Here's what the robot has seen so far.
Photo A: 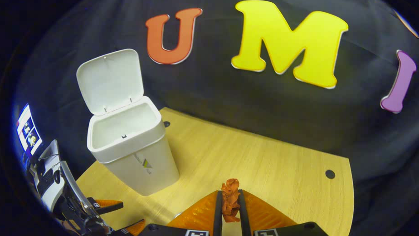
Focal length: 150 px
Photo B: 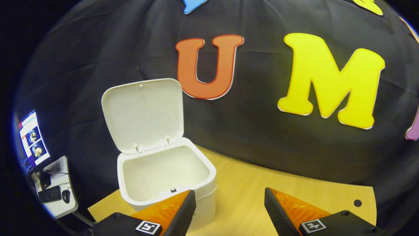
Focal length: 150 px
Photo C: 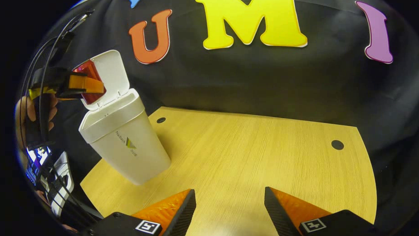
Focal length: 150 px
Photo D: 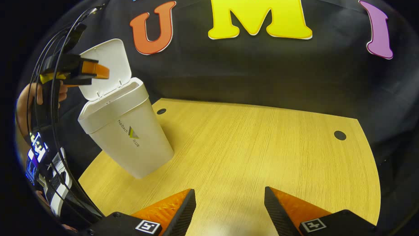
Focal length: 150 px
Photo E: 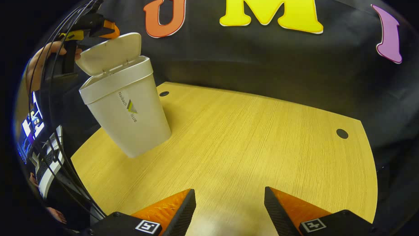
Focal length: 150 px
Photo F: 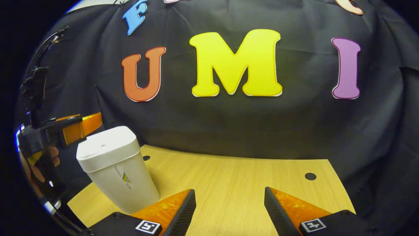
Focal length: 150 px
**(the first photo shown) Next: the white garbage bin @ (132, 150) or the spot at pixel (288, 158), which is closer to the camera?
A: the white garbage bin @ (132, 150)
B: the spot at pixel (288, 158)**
A

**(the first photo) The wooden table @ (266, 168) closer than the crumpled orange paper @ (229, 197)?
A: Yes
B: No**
B

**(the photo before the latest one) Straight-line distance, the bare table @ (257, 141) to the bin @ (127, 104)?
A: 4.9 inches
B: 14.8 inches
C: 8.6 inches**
B

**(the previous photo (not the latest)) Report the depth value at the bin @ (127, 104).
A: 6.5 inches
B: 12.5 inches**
B

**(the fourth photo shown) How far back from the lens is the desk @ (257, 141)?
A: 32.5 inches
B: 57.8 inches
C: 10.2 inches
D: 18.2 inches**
D

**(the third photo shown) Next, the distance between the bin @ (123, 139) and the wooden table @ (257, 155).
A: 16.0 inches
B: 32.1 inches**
A

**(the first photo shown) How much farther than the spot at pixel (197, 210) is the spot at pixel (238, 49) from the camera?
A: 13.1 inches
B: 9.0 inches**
A

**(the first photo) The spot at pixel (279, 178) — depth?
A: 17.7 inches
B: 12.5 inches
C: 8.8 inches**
A

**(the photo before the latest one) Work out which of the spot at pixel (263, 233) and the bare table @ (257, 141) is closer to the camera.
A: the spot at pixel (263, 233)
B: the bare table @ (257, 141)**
A

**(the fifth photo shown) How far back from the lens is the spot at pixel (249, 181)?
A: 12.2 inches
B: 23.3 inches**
A

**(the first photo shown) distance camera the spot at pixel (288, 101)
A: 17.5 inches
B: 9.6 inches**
A

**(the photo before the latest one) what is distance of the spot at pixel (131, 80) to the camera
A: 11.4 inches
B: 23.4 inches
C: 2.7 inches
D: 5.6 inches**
A

